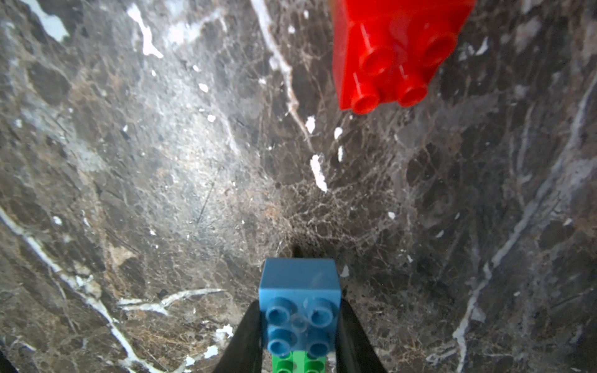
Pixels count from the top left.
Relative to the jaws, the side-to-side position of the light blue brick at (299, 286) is 1 mm right.
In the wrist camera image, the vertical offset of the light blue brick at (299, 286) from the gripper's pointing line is 20 mm up.
